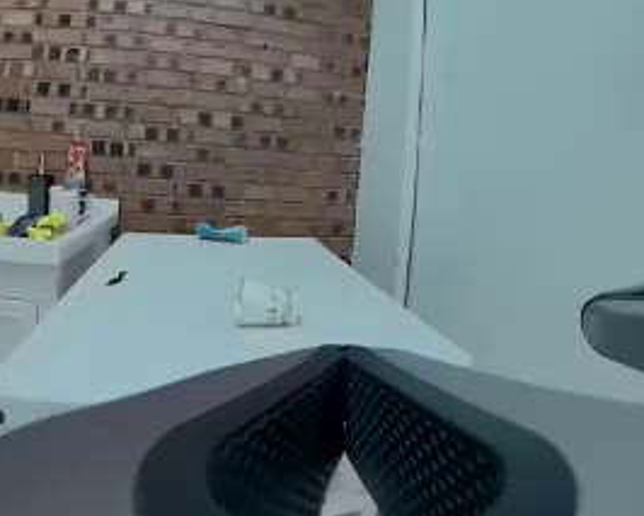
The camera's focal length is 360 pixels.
Question: How far does point [594, 228] lie from the point of view of this shot in centimeters?
Answer: 48.4

Question: camera distance: point [533, 364] less than point [61, 187]?
Answer: yes

Question: In this image, is point [110, 158] over 40 centimetres away from the camera?
Answer: yes

Question: Tell me the distance from the viewpoint to point [153, 195]. Report lengths in centimeters.
Answer: 115.2

Question: Guess how far point [555, 20] is from the lens. Report lengths in centimeters.
Answer: 47.4

